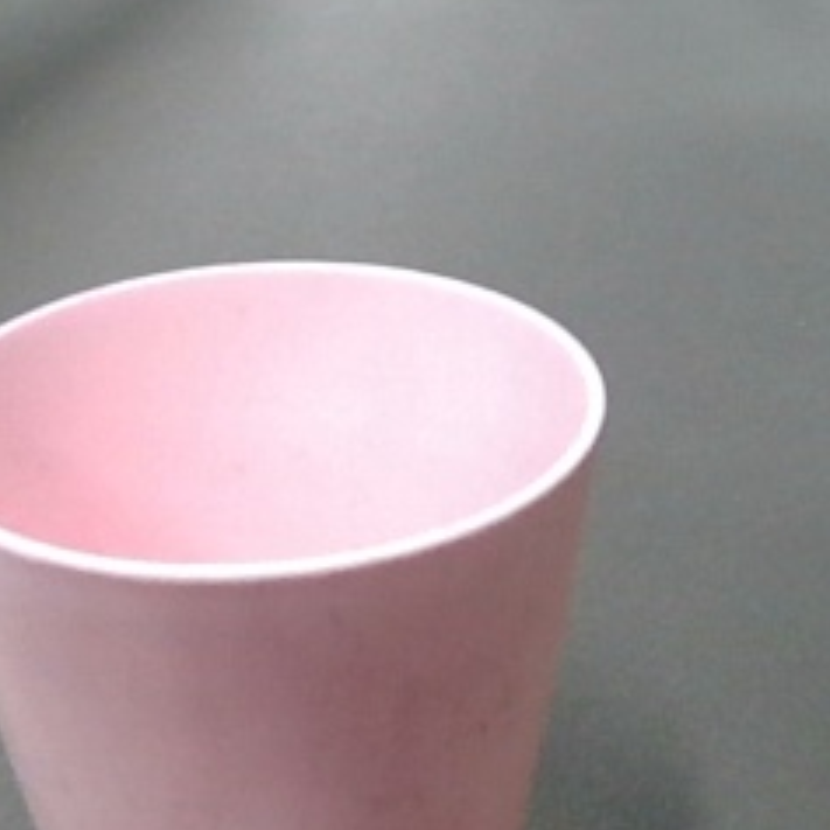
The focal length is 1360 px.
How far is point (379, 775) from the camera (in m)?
0.135
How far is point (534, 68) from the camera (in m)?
0.625
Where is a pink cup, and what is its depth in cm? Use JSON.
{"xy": [253, 513], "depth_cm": 18.9}
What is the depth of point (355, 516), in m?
0.187
